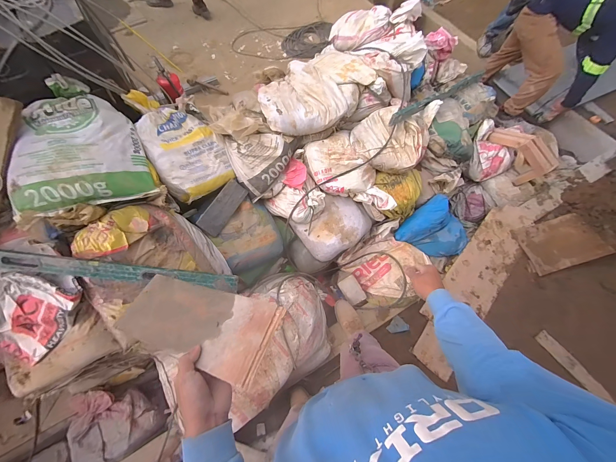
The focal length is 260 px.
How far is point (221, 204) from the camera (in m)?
1.22
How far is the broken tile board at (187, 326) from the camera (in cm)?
47.2
